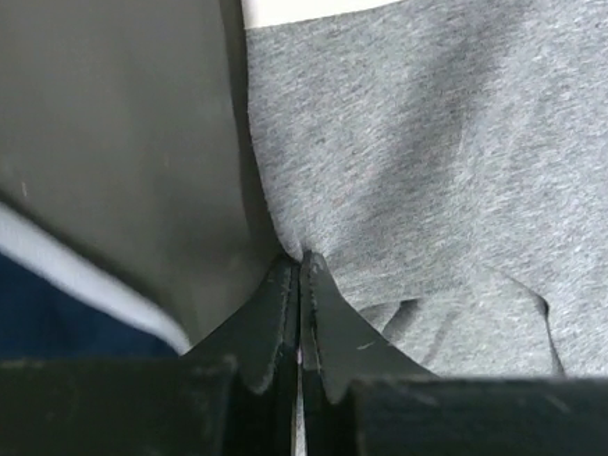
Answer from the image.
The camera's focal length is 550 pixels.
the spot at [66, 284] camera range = 12.7 centimetres
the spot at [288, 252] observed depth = 15.1 centimetres
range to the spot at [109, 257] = 13.3 centimetres
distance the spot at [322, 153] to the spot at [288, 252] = 2.9 centimetres
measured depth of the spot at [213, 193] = 13.7 centimetres
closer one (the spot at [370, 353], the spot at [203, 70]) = The spot at [370, 353]
